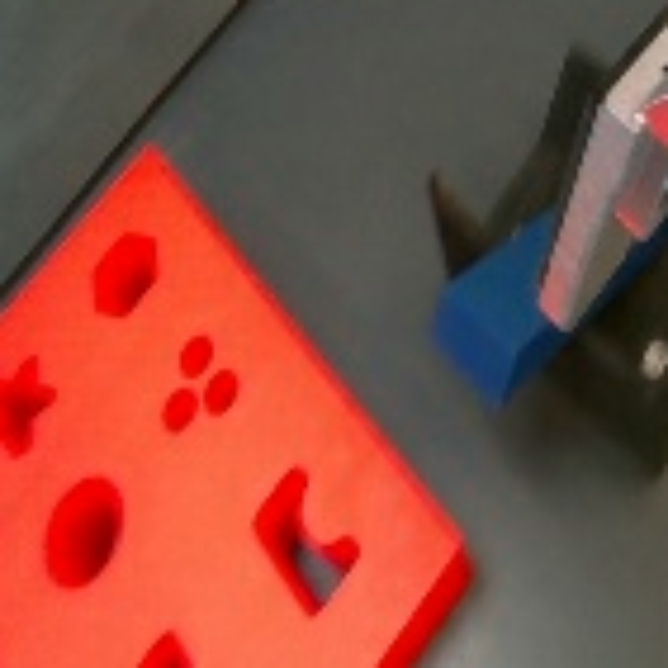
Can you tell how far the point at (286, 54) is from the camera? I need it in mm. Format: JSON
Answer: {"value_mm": 458}
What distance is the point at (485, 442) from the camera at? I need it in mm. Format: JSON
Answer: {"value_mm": 352}
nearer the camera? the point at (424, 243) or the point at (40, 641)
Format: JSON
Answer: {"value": "point at (40, 641)"}
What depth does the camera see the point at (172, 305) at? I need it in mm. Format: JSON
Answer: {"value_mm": 360}
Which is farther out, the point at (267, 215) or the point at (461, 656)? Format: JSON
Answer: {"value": "point at (267, 215)"}
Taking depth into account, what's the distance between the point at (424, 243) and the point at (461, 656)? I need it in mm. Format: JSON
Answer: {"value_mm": 154}
